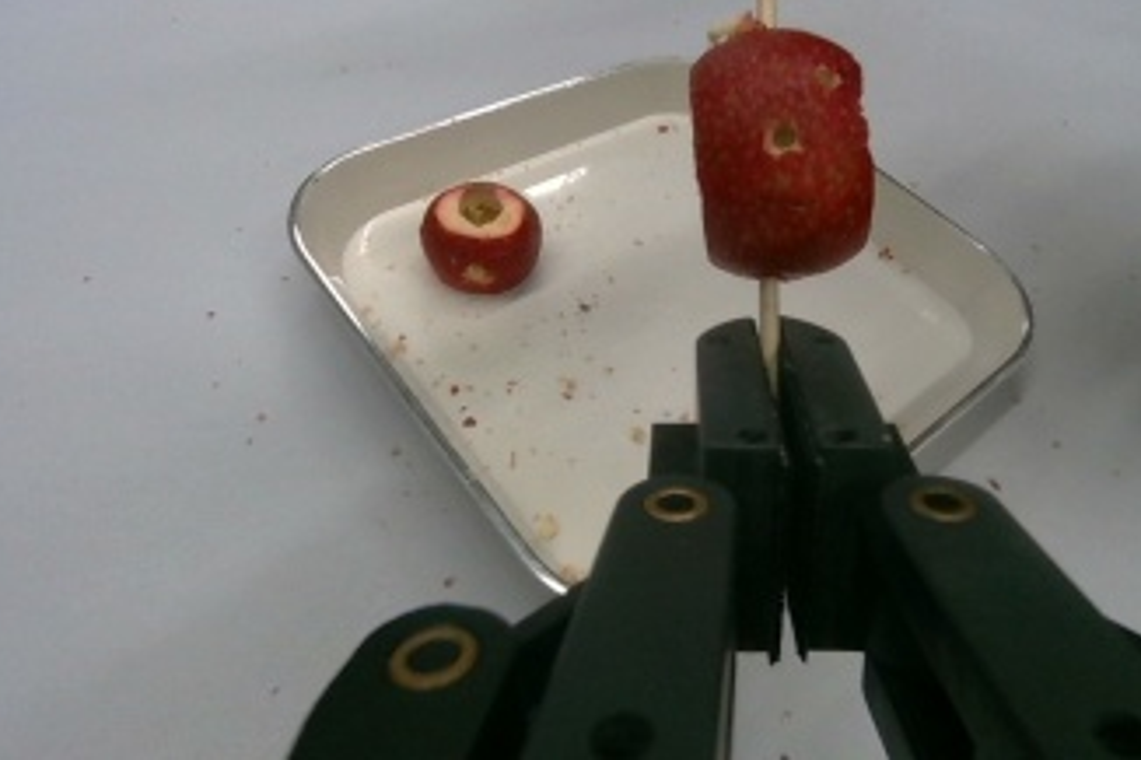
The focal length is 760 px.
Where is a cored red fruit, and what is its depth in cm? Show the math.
Location: (481, 222)
Opposite edges: (421, 238), (540, 238)
Size in pixels = 540 - 421 = 119 px
Real size ≈ 2.9 cm
Depth = focal length · real size / size in pixels = 760 · 2.9 / 119 = 18.5 cm
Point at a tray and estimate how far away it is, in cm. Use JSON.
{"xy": [540, 372], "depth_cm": 18.0}
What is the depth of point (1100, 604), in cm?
16.6
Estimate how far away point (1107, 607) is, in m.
0.17
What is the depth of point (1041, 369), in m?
0.21
